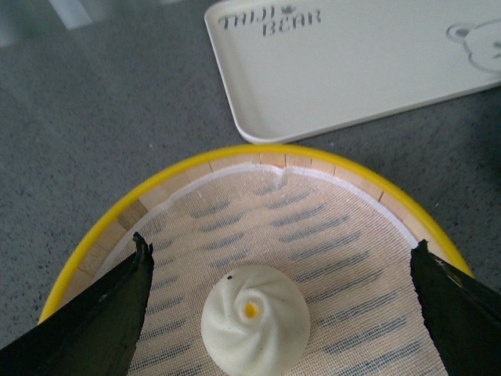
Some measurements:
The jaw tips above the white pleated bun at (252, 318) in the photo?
Yes.
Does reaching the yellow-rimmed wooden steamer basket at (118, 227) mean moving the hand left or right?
Relative to the end effector, the yellow-rimmed wooden steamer basket at (118, 227) falls on the left.
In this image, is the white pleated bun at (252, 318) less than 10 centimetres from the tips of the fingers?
Yes.
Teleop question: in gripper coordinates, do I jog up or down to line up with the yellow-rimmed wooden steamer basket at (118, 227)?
In gripper coordinates, pointing straight at the yellow-rimmed wooden steamer basket at (118, 227) requires the gripper to move down.
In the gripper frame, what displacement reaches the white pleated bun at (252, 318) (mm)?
Measured from the fingertips in the gripper's frame, the white pleated bun at (252, 318) lies 8 millimetres left, 56 millimetres down and 21 millimetres forward.
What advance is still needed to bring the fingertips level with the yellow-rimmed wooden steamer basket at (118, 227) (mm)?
Only counting the approach direction, the yellow-rimmed wooden steamer basket at (118, 227) is forward of the fingertip plane by 82 millimetres.
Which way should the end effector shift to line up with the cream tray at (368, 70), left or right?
Compared with the jaws, the cream tray at (368, 70) is off to the right.
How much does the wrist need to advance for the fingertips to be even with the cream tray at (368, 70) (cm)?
Ignoring sideways offset, the cream tray at (368, 70) is ahead of the fingertips along the gripper's pointing direction by 28 centimetres.
